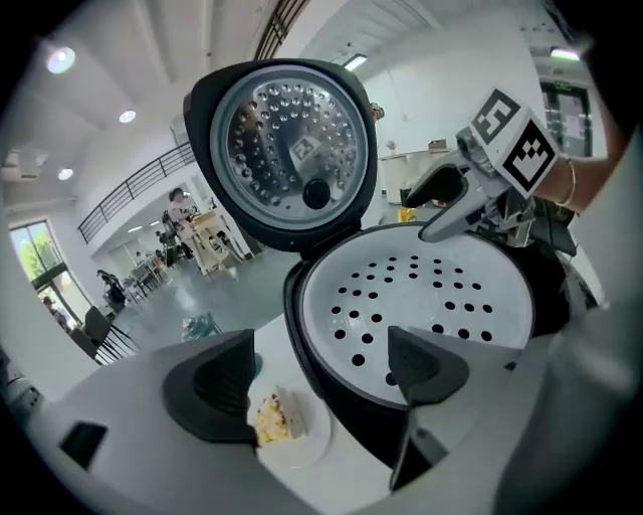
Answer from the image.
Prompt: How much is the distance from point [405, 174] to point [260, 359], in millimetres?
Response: Best guess: 2562 millimetres.

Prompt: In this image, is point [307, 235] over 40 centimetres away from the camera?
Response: No.

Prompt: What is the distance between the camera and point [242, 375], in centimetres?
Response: Roughly 6.1 centimetres.

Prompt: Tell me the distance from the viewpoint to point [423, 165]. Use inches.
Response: 69.0 inches or so.

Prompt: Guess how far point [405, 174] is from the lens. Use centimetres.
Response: Its depth is about 190.7 centimetres.

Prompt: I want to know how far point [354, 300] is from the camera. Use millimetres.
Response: Somewhere near 144 millimetres.

